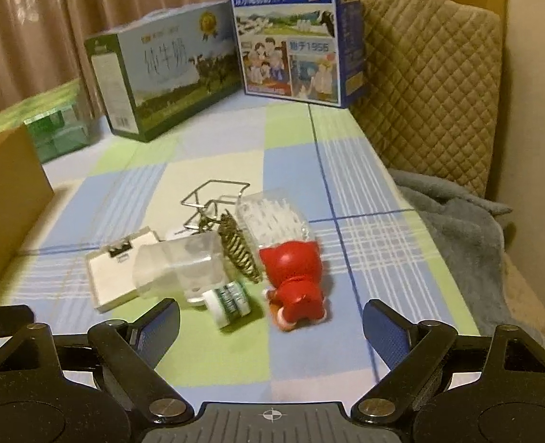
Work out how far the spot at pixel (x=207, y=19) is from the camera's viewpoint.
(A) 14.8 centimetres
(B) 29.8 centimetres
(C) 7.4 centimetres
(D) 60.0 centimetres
D
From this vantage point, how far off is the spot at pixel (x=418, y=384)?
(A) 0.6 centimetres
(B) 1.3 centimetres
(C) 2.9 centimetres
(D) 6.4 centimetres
D
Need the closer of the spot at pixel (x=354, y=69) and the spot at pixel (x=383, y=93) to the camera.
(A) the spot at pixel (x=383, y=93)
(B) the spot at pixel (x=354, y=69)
B
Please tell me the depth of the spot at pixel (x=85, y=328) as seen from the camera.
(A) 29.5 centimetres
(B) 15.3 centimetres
A
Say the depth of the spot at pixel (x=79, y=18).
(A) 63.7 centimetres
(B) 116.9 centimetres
B
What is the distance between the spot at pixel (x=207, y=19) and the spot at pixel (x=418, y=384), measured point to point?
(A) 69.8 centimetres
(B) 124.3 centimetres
A
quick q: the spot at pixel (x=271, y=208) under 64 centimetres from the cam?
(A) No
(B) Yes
B
